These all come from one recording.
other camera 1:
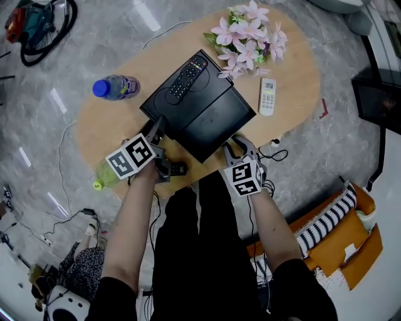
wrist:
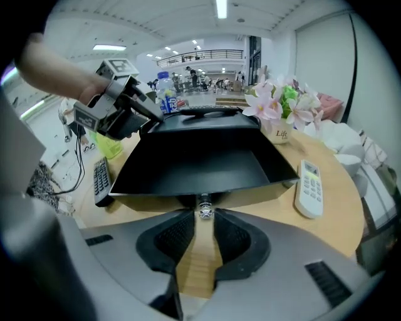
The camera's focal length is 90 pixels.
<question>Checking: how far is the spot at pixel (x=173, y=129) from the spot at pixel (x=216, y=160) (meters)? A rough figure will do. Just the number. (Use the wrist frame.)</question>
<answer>0.10</answer>
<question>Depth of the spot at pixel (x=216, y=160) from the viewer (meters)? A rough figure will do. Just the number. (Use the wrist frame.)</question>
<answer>0.19</answer>
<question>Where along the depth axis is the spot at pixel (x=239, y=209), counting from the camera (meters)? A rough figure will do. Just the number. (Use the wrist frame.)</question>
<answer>0.12</answer>
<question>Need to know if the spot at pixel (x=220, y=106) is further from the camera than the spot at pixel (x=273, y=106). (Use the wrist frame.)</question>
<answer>Yes.</answer>
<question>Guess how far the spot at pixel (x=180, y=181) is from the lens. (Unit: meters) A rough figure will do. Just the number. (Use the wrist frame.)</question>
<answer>0.16</answer>
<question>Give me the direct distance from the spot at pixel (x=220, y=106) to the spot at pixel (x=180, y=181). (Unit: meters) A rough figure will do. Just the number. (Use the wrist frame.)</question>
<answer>0.20</answer>
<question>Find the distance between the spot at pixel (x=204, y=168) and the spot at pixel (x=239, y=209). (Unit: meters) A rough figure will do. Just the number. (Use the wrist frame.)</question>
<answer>0.09</answer>
